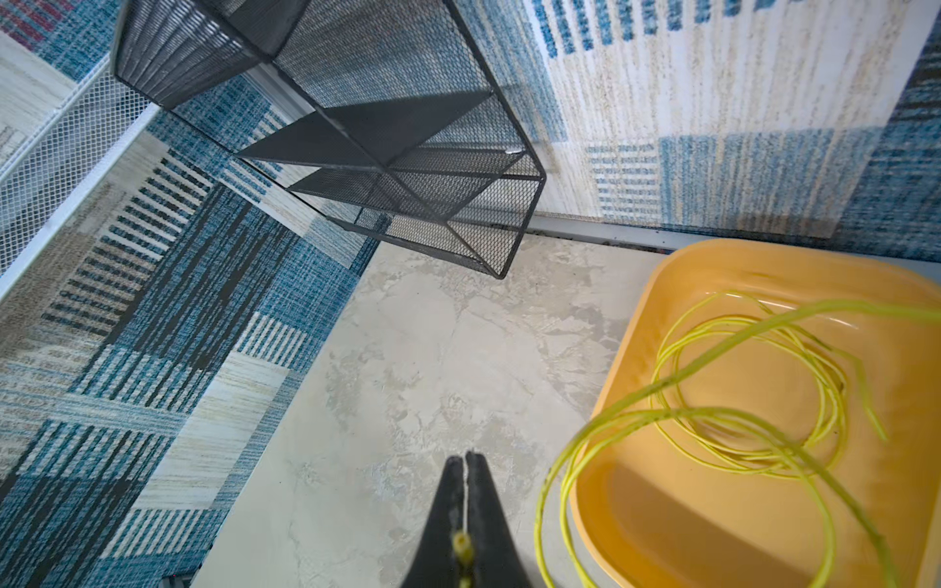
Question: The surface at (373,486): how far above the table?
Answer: 0.0 cm

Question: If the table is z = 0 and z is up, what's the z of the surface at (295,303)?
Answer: 4.5 cm

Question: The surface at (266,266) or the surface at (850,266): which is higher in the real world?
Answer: The surface at (266,266)

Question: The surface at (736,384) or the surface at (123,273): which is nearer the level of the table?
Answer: The surface at (736,384)

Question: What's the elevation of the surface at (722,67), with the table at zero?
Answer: 15.3 cm

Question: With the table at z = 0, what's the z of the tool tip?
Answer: 25.6 cm

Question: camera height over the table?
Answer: 34.7 cm

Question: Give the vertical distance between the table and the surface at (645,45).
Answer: 17.9 cm

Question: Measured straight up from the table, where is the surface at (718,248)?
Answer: 6.6 cm

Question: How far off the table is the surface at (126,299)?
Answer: 24.8 cm

